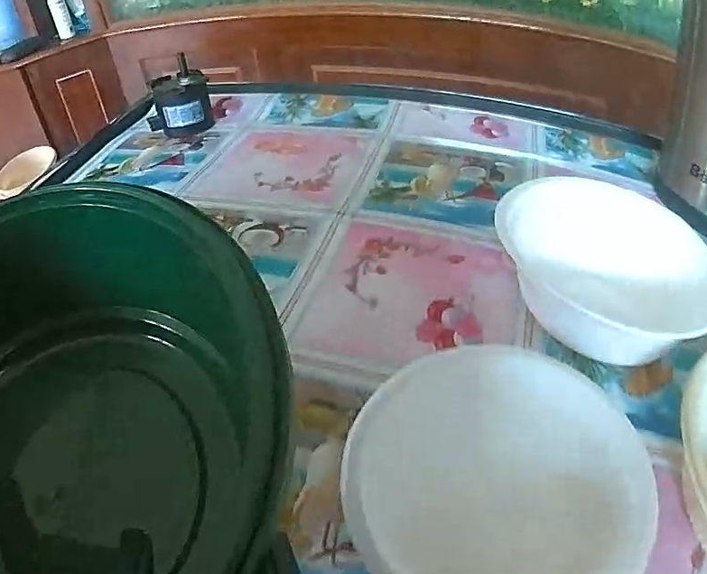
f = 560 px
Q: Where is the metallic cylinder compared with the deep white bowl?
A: The metallic cylinder stands behind the deep white bowl, at the right side of the table.
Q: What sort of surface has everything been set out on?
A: It's a table with a colourful covering of pink and blue squares printed with fruit and flowers.
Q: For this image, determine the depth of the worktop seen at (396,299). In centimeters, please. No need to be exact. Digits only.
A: 34
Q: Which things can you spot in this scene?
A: I can see a big green tub, white bowls, a small black motor-like object with a shaft, and part of a metallic cylinder.
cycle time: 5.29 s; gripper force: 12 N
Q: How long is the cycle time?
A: 5.29 s
